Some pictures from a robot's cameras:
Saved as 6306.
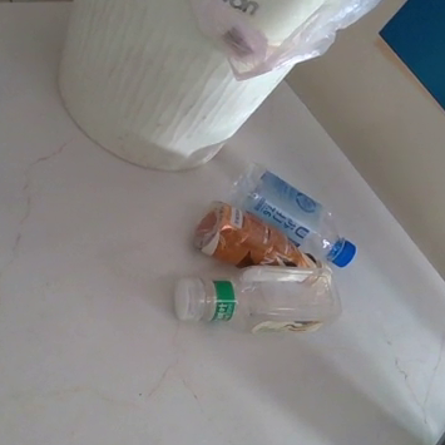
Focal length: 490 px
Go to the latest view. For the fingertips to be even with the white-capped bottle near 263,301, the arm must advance thirteen inches.
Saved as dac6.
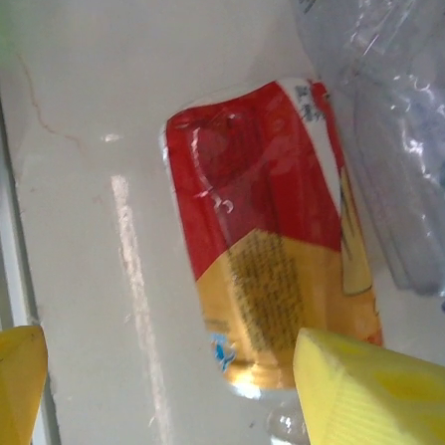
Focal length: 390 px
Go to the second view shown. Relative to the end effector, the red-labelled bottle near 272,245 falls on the right.
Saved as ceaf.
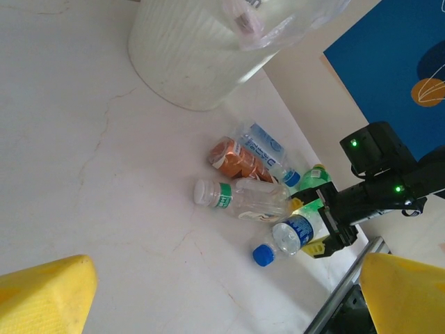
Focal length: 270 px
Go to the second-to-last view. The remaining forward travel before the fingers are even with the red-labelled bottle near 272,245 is one inch.
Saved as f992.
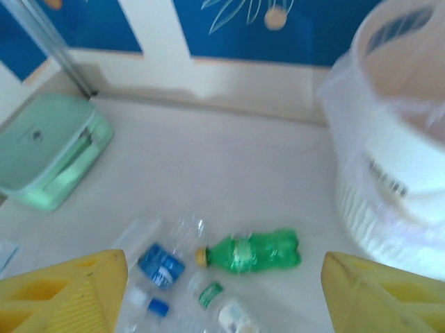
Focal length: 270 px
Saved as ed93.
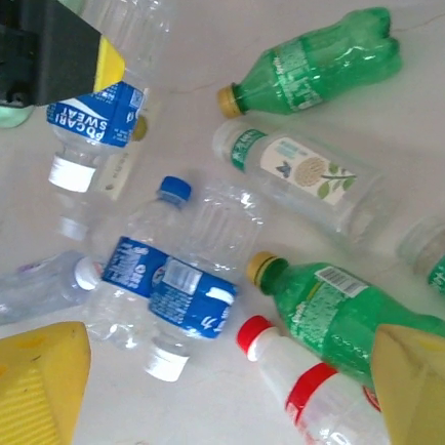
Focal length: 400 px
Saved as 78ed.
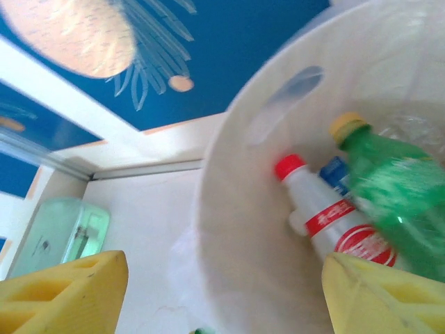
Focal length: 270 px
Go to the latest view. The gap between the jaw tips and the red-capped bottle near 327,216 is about six inches.
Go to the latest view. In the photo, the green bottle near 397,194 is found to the right of the gripper.
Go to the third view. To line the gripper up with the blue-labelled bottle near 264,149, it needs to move three inches right.
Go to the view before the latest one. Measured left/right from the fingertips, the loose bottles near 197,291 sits one inch left.
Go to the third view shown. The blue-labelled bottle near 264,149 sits twenty inches from the camera.
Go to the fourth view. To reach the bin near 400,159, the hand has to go right.
